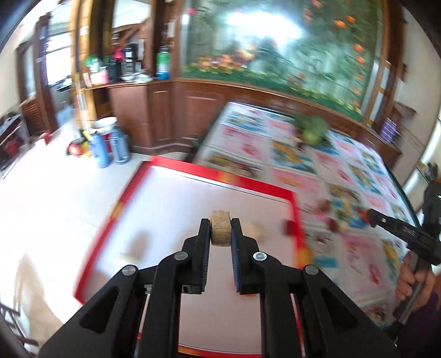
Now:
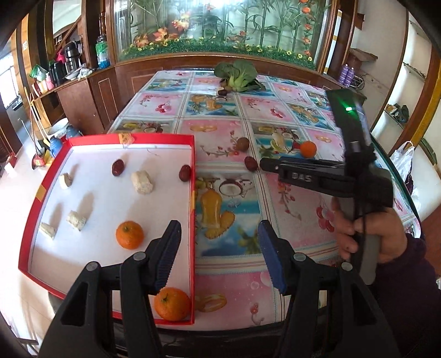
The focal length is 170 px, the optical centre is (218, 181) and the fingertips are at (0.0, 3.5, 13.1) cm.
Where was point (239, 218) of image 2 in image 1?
[326, 271]
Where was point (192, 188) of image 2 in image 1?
[298, 244]
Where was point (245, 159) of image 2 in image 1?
[328, 220]
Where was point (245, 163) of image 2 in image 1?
[329, 224]
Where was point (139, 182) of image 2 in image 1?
[255, 232]
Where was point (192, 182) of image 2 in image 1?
[297, 238]
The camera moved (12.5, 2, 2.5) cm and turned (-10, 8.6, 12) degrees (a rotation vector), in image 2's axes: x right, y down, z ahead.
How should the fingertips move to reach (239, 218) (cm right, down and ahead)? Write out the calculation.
In image 1: (326, 271)
Lens distortion: too large to triangulate
Estimated depth: about 21.2 cm
Right of the camera = (x - centre x) * depth / focal length = (239 - 218) * 21.2 / 170 = 2.6 cm
Down from the camera = (y - centre y) * depth / focal length = (218 - 181) * 21.2 / 170 = 4.6 cm
Offset = (right, down, depth) - fingertips = (2.6, 4.6, 21.2) - (0.0, 3.5, 13.1) = (2.6, 1.1, 8.1) cm
Would closing now pinch that exact spot? no
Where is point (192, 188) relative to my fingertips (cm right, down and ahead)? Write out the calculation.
In image 1: (298, 244)
Lens distortion: too large to triangulate
Estimated depth: about 20.7 cm
Right of the camera = (x - centre x) * depth / focal length = (192 - 218) * 20.7 / 170 = -3.2 cm
Down from the camera = (y - centre y) * depth / focal length = (188 - 181) * 20.7 / 170 = 0.9 cm
Offset = (right, down, depth) - fingertips = (-3.2, 0.9, 20.7) - (0.0, 3.5, 13.1) = (-3.2, -2.6, 7.6) cm
Would closing now pinch that exact spot? no
